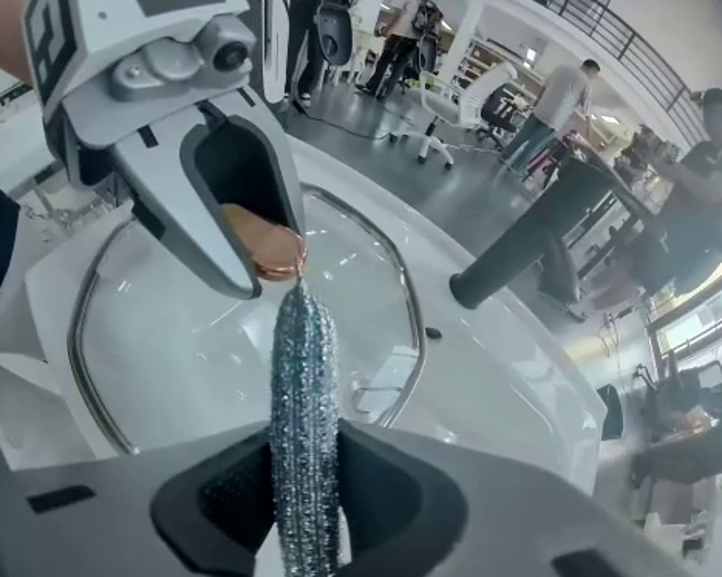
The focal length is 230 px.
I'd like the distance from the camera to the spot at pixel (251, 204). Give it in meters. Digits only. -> 0.139
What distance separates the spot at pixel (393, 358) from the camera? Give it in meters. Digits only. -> 0.202
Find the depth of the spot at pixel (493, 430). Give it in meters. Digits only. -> 0.211
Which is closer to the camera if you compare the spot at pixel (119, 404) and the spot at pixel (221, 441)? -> spot at pixel (221, 441)
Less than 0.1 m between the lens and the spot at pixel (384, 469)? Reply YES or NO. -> YES
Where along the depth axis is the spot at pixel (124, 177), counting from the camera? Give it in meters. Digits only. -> 0.059
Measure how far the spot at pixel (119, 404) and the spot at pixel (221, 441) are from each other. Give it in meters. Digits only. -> 0.132
